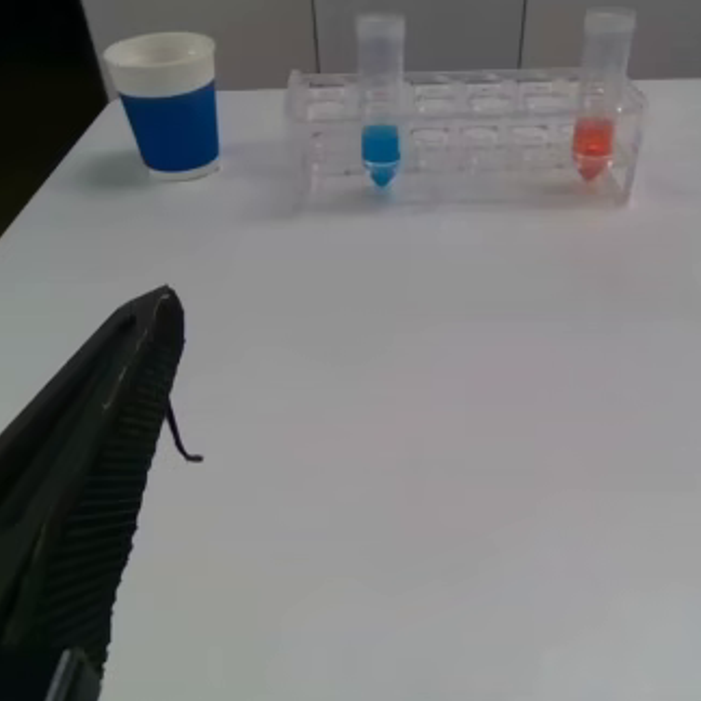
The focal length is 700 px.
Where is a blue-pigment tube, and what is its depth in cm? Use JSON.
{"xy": [379, 27], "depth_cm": 45.3}
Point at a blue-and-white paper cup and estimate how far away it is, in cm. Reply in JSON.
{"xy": [176, 124], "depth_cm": 50.5}
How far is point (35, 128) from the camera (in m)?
2.545
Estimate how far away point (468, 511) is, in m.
0.296
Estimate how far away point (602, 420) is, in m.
0.333
